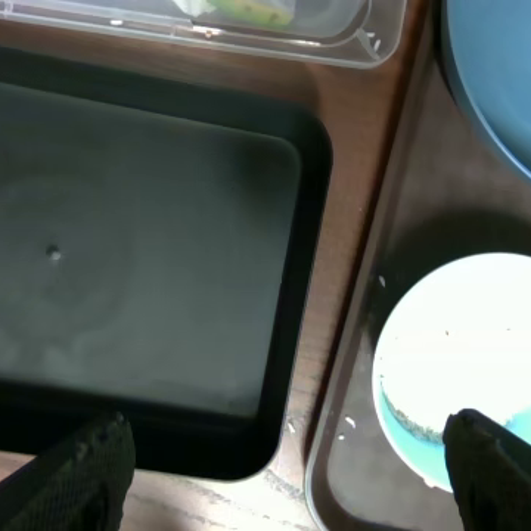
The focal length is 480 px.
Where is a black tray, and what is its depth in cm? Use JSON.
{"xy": [67, 213], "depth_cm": 26.2}
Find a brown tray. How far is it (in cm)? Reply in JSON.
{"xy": [460, 208], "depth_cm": 27.7}
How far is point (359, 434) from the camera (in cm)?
28.5
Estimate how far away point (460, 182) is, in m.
0.276
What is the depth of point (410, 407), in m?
0.269
